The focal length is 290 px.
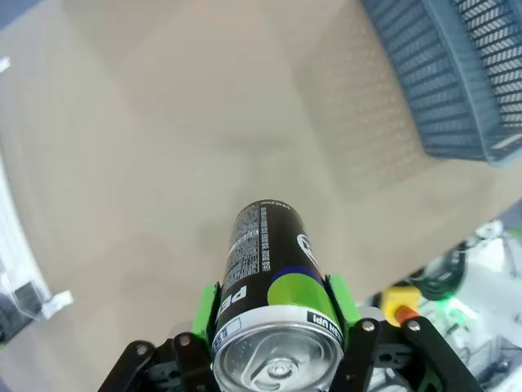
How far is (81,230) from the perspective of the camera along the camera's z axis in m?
0.324

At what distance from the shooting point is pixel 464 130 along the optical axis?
0.274 meters

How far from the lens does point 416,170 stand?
1.218 feet

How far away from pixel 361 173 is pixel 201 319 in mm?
301

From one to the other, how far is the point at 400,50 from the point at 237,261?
0.346 metres

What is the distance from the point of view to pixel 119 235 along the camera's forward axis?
13.05 inches

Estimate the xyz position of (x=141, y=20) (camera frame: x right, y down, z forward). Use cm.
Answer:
(-16.2, -24.7, 30.1)

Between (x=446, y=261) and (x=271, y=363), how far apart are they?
1.913ft

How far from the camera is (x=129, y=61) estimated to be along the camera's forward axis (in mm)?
306

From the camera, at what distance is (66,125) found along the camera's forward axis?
0.999 feet

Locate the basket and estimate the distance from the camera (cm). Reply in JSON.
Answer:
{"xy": [457, 81], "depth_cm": 25.1}

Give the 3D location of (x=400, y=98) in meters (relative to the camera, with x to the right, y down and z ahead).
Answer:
(0.184, -0.155, 0.357)

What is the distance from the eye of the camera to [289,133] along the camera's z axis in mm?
344

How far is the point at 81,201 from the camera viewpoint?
12.58 inches

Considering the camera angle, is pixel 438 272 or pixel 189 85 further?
pixel 438 272

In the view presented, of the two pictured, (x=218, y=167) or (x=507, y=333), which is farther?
(x=507, y=333)

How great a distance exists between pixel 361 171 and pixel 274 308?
0.298 metres

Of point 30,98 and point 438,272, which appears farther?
point 438,272
